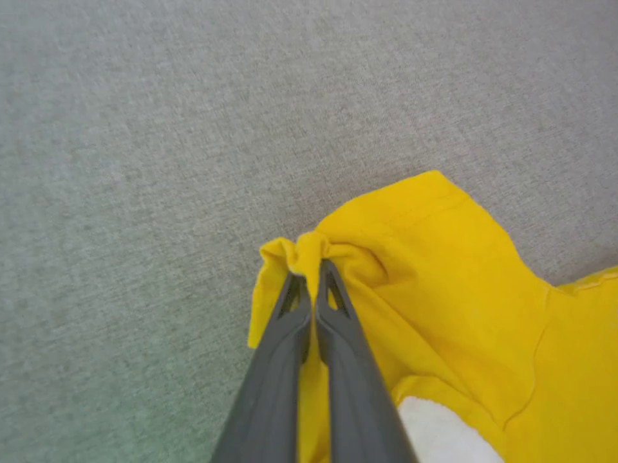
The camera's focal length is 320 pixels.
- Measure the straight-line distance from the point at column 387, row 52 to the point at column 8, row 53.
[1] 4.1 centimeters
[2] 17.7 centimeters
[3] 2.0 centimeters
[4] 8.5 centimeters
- [2] 17.7 centimeters
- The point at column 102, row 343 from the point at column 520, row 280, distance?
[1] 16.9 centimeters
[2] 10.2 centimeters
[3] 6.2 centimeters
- [1] 16.9 centimeters
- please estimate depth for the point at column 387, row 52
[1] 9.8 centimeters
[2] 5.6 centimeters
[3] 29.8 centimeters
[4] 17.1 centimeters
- [4] 17.1 centimeters
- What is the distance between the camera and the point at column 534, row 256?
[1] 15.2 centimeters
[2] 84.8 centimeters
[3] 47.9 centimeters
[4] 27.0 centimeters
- [1] 15.2 centimeters
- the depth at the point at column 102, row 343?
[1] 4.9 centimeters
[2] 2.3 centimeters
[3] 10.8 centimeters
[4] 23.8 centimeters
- [3] 10.8 centimeters
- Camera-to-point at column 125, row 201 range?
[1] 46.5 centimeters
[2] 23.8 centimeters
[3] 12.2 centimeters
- [3] 12.2 centimeters
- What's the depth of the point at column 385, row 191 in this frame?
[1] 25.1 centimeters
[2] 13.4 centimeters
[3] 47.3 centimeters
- [2] 13.4 centimeters
